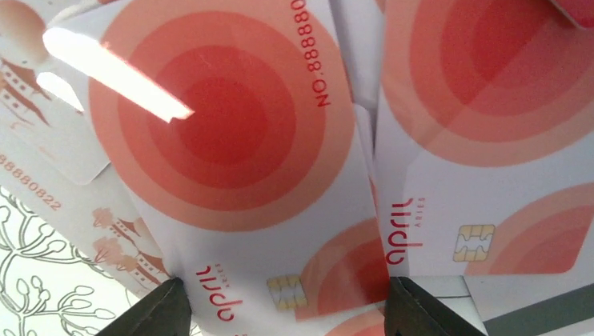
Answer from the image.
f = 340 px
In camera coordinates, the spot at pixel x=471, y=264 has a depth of 91mm.
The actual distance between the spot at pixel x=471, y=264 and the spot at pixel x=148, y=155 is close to 85mm.
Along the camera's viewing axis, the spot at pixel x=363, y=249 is 86mm out.
